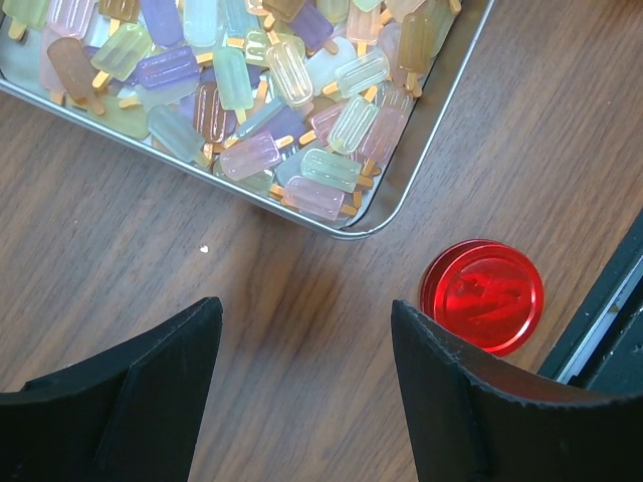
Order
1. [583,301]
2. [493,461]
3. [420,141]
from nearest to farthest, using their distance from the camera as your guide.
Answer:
[493,461]
[420,141]
[583,301]

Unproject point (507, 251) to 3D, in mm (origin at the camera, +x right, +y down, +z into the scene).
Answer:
(95, 4, 205)

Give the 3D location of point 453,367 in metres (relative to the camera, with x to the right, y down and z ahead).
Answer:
(0.027, 0.027, 0.085)

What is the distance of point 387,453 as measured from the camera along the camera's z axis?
0.217m

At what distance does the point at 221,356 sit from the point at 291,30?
162 millimetres

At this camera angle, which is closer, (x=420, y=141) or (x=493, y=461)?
(x=493, y=461)

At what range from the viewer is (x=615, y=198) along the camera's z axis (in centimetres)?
22.1

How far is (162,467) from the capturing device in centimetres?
9.4

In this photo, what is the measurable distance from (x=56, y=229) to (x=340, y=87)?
0.150 meters

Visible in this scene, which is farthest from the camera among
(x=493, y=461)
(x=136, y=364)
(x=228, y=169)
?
(x=228, y=169)

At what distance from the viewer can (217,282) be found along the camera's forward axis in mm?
196

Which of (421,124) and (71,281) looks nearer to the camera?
(421,124)

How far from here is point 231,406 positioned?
0.203 metres

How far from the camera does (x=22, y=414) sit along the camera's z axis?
0.050m

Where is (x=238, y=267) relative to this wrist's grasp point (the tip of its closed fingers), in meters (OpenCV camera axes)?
(-0.037, -0.013, 0.048)

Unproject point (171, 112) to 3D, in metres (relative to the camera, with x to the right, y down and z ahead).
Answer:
(-0.071, -0.060, 0.176)

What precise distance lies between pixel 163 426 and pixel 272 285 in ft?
0.356

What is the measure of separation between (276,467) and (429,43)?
229mm

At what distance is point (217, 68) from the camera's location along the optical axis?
177 mm

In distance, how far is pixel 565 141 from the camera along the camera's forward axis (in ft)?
0.699

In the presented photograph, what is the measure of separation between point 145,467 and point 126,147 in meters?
0.148

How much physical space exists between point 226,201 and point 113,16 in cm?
9.5

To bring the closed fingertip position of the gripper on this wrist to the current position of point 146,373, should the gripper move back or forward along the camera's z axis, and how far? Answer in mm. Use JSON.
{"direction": "back", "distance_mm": 63}

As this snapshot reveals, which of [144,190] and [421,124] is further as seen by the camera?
[144,190]

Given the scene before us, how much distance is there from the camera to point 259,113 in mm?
179

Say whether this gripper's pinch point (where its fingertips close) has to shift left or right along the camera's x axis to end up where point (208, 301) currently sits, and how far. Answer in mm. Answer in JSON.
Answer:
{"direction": "left", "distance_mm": 34}

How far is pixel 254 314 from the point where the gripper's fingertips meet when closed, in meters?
0.061
